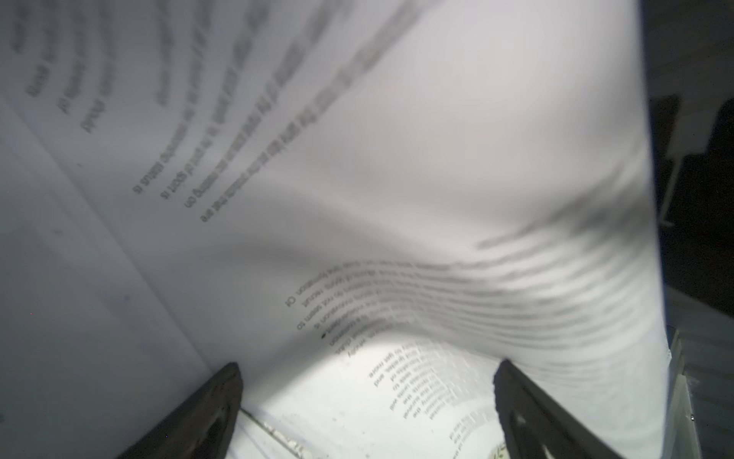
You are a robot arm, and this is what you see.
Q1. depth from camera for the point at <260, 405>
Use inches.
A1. about 3.9 in

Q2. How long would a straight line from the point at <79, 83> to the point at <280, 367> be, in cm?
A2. about 10.4 cm

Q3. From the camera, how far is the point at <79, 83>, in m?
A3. about 0.070 m

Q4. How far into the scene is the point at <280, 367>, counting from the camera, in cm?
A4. about 10.4 cm

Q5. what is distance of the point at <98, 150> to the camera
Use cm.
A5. about 7.4 cm

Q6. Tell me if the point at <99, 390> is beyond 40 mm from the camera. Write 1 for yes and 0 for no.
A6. 1

